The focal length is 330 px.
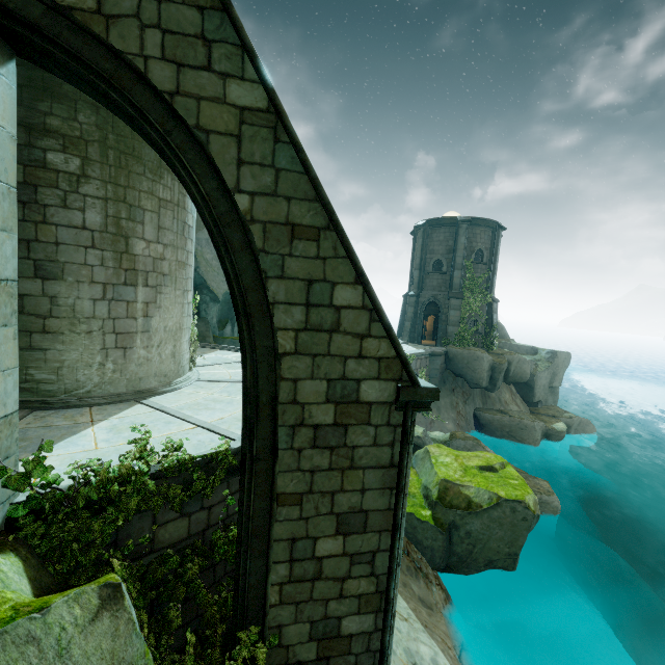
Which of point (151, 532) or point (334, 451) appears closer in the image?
point (334, 451)

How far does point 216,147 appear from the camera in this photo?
11.8 feet

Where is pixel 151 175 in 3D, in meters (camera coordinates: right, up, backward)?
(-4.52, 3.92, -8.28)

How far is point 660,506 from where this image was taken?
25219 millimetres

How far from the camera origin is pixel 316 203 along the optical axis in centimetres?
388

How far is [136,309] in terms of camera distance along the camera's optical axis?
27.4 feet

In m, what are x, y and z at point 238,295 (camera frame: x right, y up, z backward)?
(-1.11, 0.44, -3.93)

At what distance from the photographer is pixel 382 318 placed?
13.7ft

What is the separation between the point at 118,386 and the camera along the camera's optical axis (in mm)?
8227

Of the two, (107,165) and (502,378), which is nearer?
(107,165)

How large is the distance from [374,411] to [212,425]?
4193 millimetres

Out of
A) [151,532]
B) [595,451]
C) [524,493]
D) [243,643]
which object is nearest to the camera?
[243,643]

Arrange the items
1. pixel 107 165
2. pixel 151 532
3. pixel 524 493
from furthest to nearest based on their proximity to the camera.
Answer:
pixel 524 493
pixel 107 165
pixel 151 532

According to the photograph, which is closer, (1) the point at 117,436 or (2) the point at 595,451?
(1) the point at 117,436

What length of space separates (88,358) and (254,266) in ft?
20.6

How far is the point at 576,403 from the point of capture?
2424 inches

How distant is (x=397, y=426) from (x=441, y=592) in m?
7.60

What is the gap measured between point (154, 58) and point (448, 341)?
23932mm

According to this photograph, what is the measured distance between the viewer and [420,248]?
26484 mm

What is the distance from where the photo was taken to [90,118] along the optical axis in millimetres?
7258

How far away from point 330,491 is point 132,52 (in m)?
5.35

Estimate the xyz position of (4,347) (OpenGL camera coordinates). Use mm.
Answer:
(-3611, -166, -3662)

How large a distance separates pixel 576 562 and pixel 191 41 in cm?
2025
